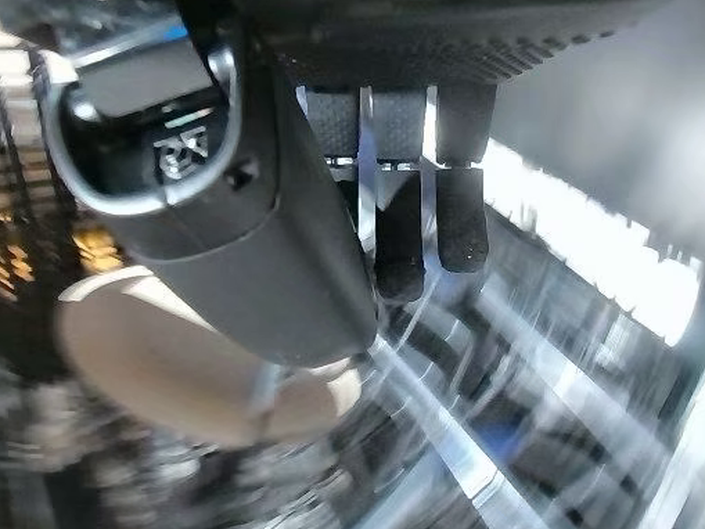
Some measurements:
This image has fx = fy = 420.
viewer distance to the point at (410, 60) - 6.9 cm.
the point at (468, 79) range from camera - 8.4 cm.
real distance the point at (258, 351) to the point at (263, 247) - 3.5 cm.
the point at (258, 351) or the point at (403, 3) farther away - The point at (258, 351).
